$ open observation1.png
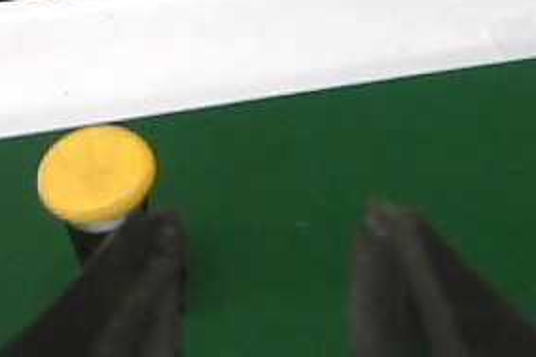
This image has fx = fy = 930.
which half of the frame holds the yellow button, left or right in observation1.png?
left
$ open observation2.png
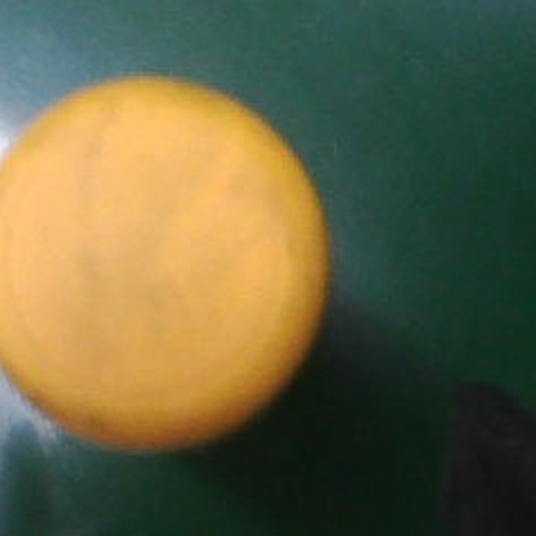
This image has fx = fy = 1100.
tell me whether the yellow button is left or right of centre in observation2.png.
left
